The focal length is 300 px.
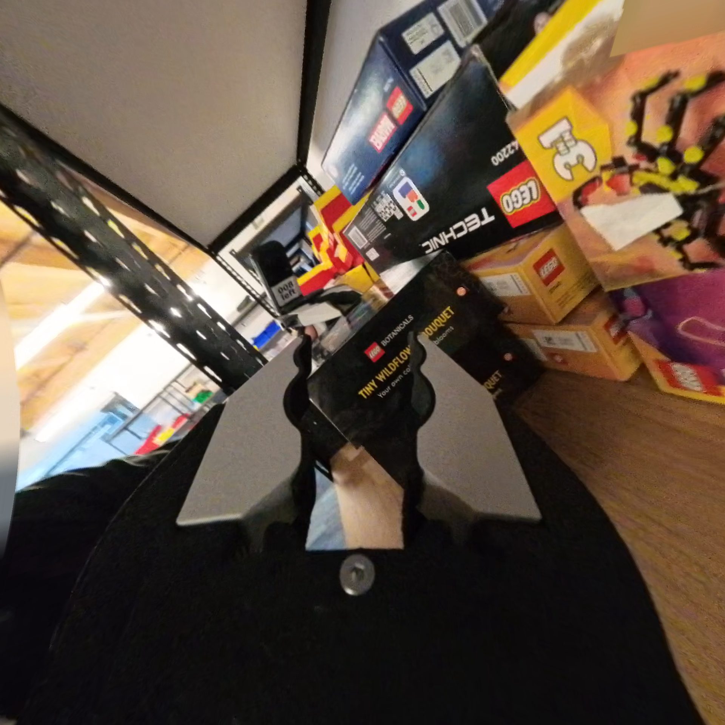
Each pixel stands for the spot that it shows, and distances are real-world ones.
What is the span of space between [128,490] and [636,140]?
49.7 cm

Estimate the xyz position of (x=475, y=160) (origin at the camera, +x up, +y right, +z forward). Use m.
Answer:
(0.114, 0.064, 0.171)

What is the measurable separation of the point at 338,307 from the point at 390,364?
0.124m

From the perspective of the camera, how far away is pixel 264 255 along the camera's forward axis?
38.7cm

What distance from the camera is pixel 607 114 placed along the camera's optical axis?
0.306 ft

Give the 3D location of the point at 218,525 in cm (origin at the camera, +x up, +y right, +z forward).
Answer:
(-3.3, -2.9, 6.1)

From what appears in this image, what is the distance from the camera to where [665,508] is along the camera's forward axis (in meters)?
0.126

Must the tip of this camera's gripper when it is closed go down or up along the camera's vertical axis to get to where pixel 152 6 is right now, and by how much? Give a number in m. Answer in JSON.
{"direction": "up", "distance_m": 0.501}

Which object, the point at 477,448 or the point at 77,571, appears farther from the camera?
the point at 77,571

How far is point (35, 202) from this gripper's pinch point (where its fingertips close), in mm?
305

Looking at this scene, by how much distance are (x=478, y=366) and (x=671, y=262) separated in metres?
0.113

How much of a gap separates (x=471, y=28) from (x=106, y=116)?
0.645 m

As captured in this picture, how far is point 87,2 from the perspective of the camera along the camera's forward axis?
14.95 inches

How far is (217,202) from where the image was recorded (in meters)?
1.117

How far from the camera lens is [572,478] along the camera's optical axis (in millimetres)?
70

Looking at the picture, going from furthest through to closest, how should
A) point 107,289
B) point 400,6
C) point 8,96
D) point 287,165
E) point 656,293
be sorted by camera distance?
point 287,165 > point 400,6 > point 8,96 > point 107,289 > point 656,293

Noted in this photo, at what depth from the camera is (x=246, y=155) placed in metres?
1.001

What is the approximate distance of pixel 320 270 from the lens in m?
1.314

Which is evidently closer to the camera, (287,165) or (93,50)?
(93,50)

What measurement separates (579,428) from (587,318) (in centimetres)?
6.4

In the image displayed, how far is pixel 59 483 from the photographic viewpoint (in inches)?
13.03

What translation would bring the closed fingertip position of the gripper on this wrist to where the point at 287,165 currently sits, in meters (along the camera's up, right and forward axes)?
(0.874, -0.335, 1.220)

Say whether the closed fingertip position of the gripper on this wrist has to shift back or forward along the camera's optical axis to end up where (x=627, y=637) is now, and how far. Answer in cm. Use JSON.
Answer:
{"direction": "back", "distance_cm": 10.7}

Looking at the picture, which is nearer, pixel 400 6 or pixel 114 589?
pixel 114 589

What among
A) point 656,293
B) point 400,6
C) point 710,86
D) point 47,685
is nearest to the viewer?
point 47,685

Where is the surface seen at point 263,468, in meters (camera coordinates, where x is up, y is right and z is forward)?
(-0.025, -0.024, 0.072)

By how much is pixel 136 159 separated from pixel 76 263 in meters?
0.581
